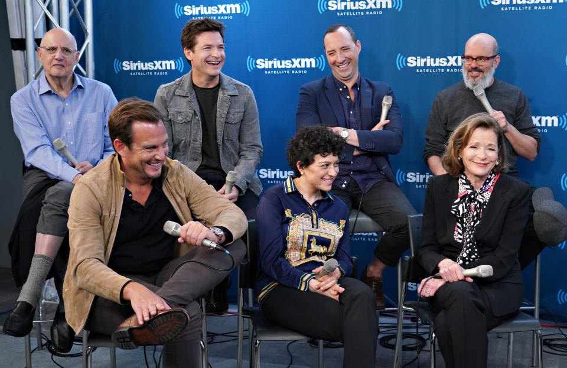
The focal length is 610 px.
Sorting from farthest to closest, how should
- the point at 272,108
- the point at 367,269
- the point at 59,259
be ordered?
1. the point at 272,108
2. the point at 367,269
3. the point at 59,259

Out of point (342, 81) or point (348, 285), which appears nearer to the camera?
point (348, 285)

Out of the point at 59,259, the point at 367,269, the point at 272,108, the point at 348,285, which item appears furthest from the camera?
the point at 272,108

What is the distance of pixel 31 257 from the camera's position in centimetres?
317

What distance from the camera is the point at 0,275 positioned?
537cm

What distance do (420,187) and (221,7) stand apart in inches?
79.3

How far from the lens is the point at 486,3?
4.06m

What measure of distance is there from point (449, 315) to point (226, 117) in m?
1.91

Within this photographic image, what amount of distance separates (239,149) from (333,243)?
1279 mm

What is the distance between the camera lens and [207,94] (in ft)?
12.7

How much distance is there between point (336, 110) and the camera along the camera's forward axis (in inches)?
152

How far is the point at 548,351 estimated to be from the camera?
11.8 ft

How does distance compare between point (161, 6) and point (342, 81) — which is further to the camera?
point (161, 6)

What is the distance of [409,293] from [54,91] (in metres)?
2.81

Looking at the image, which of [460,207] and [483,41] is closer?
[460,207]

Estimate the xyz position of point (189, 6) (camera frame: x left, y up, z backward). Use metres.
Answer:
(0.72, 1.37, -4.68)

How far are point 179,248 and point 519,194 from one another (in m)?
1.59

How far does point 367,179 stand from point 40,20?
2.46 metres

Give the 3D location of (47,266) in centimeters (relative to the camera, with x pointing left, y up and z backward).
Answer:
(119, -41, -305)

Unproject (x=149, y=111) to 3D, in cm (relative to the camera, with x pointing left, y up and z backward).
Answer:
(59, 31, -265)

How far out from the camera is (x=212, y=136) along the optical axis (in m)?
3.85

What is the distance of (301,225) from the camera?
9.34ft

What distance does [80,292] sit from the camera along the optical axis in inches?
96.9
